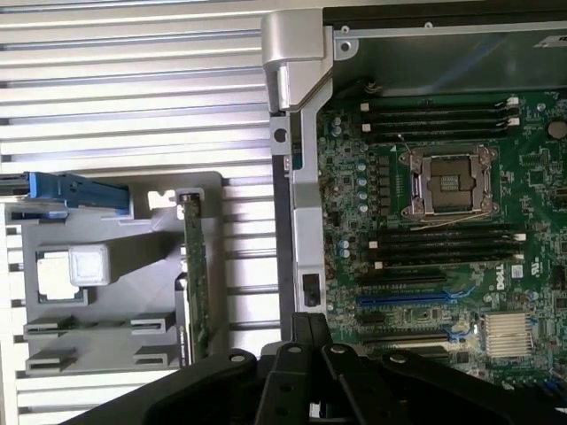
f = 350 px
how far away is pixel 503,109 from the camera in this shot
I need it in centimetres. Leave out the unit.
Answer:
34.6
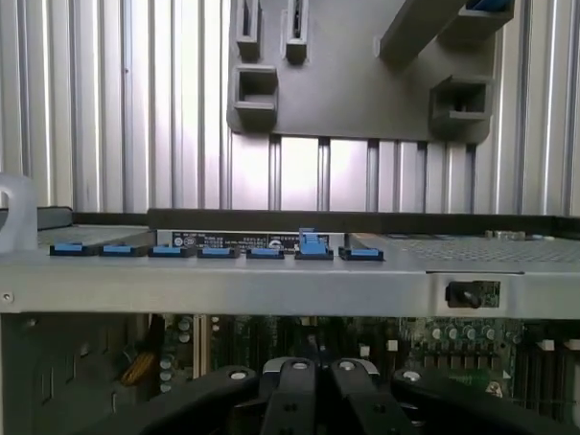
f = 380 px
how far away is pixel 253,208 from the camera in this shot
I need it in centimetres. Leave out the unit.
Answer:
30.0
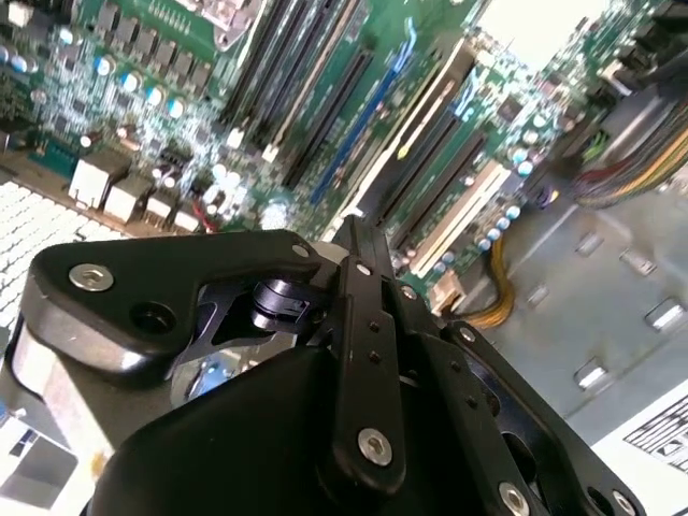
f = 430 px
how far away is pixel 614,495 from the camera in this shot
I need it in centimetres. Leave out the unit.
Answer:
8.1
